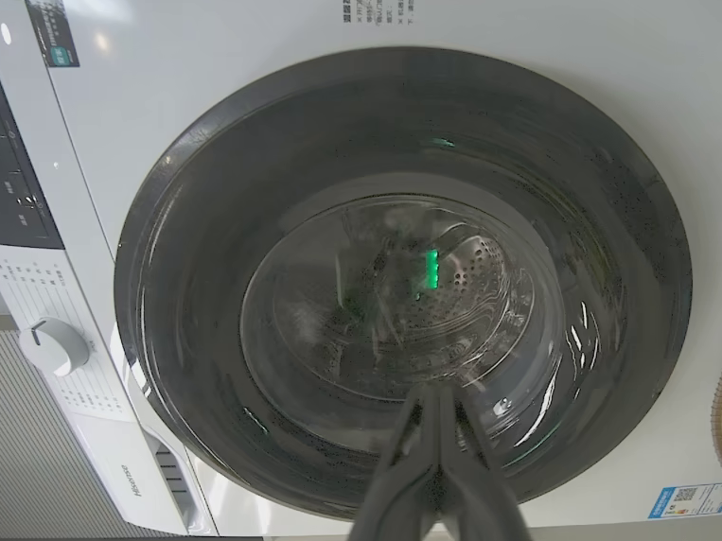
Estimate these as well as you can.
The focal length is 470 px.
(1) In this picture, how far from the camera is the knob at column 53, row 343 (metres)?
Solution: 0.408 metres.
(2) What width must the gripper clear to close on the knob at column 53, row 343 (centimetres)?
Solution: 5.4 centimetres.
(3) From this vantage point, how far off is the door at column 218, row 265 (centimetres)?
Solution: 36.3 centimetres.
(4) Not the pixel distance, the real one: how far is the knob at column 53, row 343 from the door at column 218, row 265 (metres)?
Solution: 0.187 metres.
